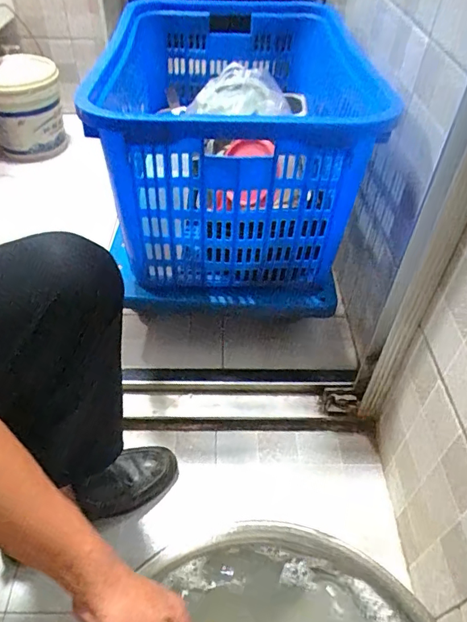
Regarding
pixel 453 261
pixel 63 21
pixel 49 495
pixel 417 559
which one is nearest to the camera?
pixel 49 495

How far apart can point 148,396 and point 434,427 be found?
1.635 feet

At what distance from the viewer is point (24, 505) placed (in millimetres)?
387

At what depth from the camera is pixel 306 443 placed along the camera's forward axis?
2.789ft

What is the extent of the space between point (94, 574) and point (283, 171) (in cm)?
57.1

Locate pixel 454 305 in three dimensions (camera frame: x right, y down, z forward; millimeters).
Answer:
(269, -7, 563)

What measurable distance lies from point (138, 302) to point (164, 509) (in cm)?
38.0

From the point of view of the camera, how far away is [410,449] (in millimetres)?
704

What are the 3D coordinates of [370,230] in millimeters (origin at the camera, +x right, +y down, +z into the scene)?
(260, -153, 871)

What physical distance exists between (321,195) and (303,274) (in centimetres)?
16.5

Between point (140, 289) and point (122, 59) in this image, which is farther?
point (122, 59)

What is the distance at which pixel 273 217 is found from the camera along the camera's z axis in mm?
743

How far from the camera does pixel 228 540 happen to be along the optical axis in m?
0.600

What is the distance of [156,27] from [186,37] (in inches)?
2.86

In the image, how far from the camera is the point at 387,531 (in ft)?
2.458

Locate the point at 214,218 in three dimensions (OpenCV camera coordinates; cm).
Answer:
(-3.1, -15.0, 73.2)

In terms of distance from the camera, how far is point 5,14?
4.158ft

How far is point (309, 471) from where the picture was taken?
82.1 cm

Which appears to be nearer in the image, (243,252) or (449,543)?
(449,543)

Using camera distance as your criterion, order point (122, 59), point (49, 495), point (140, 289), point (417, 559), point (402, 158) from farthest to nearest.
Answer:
point (122, 59), point (140, 289), point (402, 158), point (417, 559), point (49, 495)

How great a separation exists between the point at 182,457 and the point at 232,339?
247 millimetres

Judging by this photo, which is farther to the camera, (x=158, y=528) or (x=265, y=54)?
(x=265, y=54)

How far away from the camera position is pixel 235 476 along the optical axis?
81.5 centimetres
